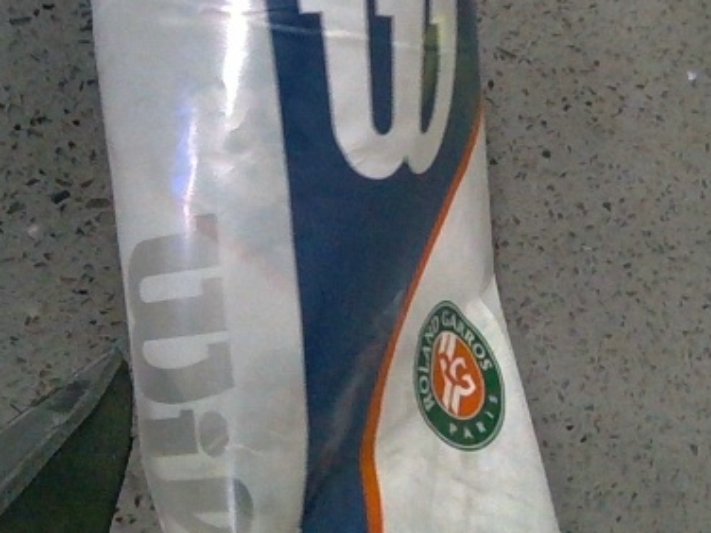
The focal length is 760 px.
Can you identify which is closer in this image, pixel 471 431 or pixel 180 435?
pixel 180 435

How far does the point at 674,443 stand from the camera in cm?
22.7

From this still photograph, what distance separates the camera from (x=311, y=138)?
0.110 meters

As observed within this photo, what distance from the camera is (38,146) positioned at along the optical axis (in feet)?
0.516

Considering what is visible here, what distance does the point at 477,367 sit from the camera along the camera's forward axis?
0.144 meters

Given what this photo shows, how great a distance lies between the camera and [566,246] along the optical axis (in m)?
0.214

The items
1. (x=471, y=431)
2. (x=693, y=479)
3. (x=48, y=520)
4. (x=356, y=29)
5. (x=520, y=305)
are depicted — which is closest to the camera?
(x=48, y=520)

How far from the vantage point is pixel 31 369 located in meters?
0.156

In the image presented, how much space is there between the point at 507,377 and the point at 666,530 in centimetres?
11.1

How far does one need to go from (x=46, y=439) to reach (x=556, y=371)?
0.518 feet

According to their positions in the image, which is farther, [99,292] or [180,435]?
[99,292]

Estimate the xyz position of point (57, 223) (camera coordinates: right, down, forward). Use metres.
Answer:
(-0.062, -0.009, 0.159)

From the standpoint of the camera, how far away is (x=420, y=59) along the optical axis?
0.380ft

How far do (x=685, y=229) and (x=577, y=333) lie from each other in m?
0.053

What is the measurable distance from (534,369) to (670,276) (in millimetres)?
57

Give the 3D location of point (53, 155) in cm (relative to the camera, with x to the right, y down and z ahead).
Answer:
(-6.4, -2.3, 15.9)

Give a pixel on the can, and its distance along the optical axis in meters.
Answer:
(337, 314), 0.115 meters

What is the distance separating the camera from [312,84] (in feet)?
0.356
